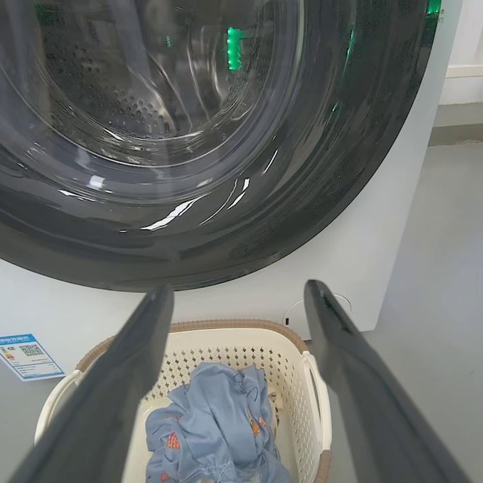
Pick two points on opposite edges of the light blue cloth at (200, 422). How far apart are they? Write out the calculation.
Real size ≈ 14.3 cm
Edge pixels: (146, 422), (270, 422)
Size in pixels = 270 − 146 = 124 px
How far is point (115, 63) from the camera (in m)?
0.30
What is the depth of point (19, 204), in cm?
31.1
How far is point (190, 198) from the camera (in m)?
0.35
